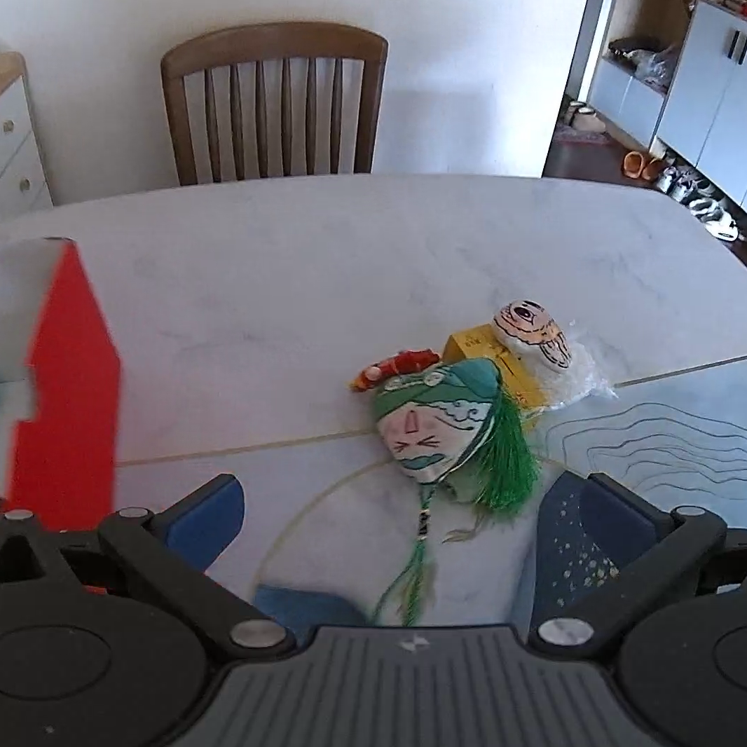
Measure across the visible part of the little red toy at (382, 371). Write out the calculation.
Actual span ≈ 5.5 cm
Edges: (352, 383), (435, 352)
Apparent span = √((435 - 352)² + (383 - 352)²) = 89 px
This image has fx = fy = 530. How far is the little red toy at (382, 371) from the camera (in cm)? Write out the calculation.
Distance = focal length × actual span / apparent span = 530 × 5.5 / 89 = 32.8 cm
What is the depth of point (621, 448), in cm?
32.8
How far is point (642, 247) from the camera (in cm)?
50.0
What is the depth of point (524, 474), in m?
0.29
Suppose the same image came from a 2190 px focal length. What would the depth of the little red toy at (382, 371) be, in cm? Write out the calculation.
Distance = focal length × actual span / apparent span = 2190 × 5.5 / 89 = 135.3 cm
